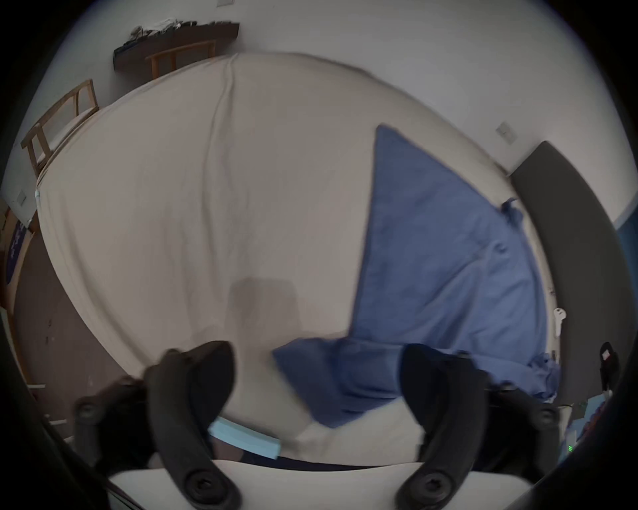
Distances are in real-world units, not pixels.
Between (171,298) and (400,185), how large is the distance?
28.8 cm

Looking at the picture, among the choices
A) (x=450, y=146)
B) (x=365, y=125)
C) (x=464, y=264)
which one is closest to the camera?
(x=464, y=264)

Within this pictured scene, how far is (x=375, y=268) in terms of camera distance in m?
0.171

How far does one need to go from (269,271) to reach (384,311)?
0.105m

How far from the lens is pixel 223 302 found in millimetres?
120

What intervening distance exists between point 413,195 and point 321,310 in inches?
8.23

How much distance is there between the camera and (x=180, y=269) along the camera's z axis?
11.8cm

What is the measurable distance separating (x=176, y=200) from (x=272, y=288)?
122 mm

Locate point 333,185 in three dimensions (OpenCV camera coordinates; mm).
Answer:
(15, -78, 197)

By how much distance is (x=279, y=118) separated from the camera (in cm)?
23.3

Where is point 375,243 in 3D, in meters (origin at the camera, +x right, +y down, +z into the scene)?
(0.056, -0.013, 0.183)

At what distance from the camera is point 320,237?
165 mm

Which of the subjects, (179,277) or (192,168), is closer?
(179,277)

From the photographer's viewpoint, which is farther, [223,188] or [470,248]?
[470,248]

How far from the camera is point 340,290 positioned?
149 mm

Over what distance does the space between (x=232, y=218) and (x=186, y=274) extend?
0.060 meters

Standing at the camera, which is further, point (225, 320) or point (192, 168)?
point (192, 168)

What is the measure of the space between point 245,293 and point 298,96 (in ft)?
1.250

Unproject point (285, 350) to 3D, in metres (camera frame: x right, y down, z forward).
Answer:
(-0.024, 0.066, 0.120)

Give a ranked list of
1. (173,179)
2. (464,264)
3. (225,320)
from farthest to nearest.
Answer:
(464,264) > (173,179) > (225,320)

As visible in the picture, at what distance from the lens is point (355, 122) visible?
289 mm

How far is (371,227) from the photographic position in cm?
18.8

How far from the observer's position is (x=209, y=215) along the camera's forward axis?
142 millimetres
